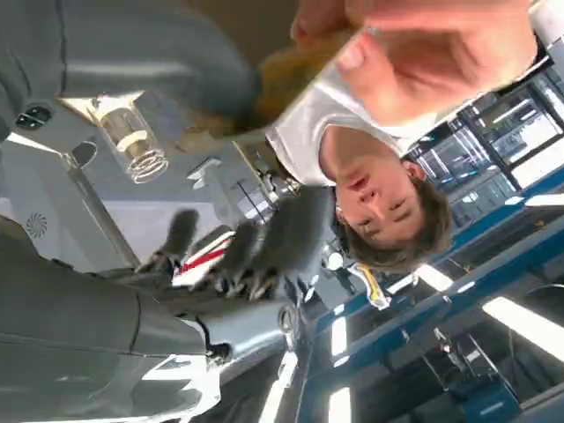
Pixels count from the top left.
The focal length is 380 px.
Query: Looking at this photo, what's the depth of the spot at pixel (494, 283)? I need it in cm. Tell me briefly.
Result: About 378 cm from the camera.
Query: Looking at this photo, what's the depth of the spot at pixel (389, 278)? I need it in cm. Tell me briefly.
Result: About 212 cm from the camera.
Query: Looking at this photo, what's the depth of the spot at pixel (323, 387)? I need it in cm. Tell me briefly.
Result: About 400 cm from the camera.
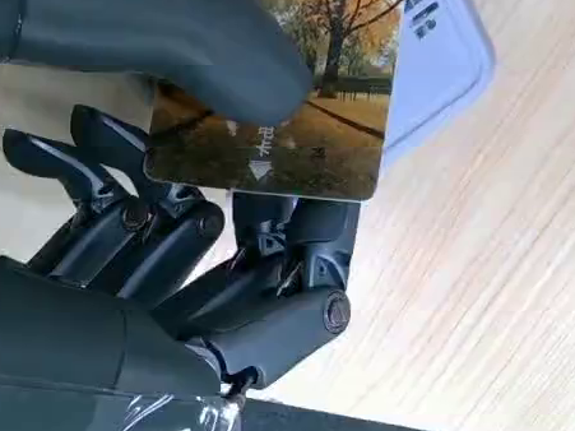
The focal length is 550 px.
Query: Looking at this photo, what's the depth of the spot at pixel (483, 380)? I need it in cm. Tell me briefly.
Result: About 26 cm from the camera.
Query: Looking at this photo, what's the depth of the spot at pixel (412, 344)? I need it in cm. Tell me briefly.
Result: About 24 cm from the camera.
Query: Looking at this photo, what's the depth of the spot at pixel (407, 300)? I need it in cm. Tell me briefly.
Result: About 23 cm from the camera.
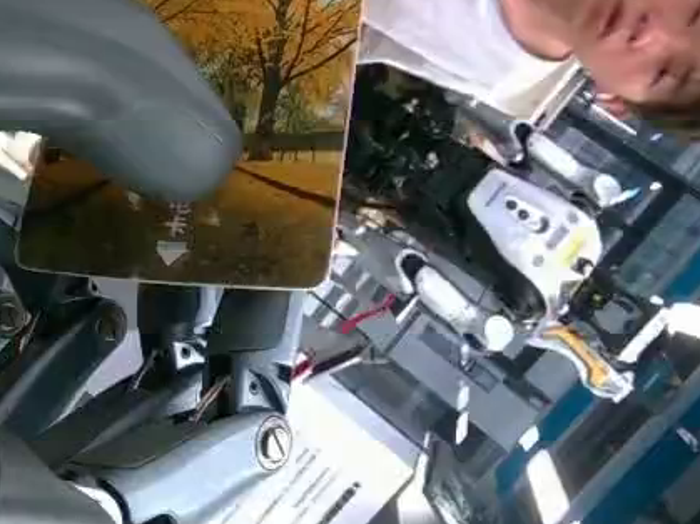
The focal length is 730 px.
Query: Looking at this photo, what's the depth of the spot at pixel (612, 514)? I need it in cm. Tell me briefly.
Result: About 392 cm from the camera.
Query: Looking at this photo, what's the depth of the spot at pixel (500, 252)? I need it in cm. Tell me briefly.
Result: About 201 cm from the camera.
Query: Looking at this photo, what's the depth of the spot at pixel (587, 272)? I need it in cm. Tell me briefly.
Result: About 200 cm from the camera.
